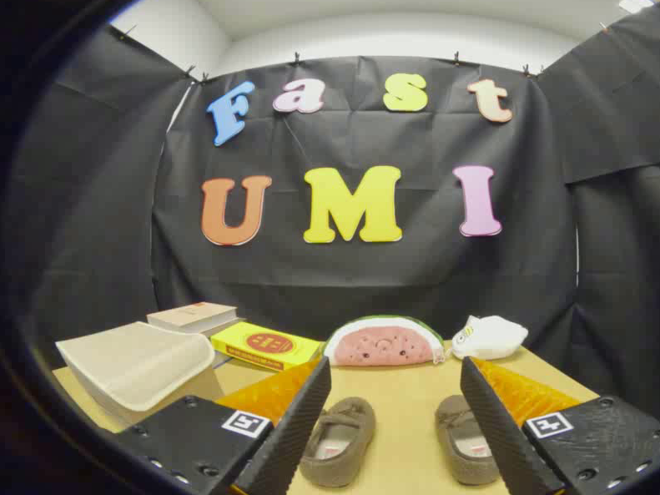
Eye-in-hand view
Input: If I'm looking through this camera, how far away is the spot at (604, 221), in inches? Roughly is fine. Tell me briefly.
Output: The spot at (604, 221) appears at a camera distance of 22 in.
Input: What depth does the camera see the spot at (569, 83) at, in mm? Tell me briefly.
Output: Seen from the camera, the spot at (569, 83) lies at a depth of 549 mm.
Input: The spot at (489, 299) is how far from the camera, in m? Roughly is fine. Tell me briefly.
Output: The estimated depth of the spot at (489, 299) from the camera is 0.84 m.
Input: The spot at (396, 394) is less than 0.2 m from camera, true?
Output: No
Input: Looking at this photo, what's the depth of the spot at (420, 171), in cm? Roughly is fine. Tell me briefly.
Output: The spot at (420, 171) sits 92 cm from the camera.
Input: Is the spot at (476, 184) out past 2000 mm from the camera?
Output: No
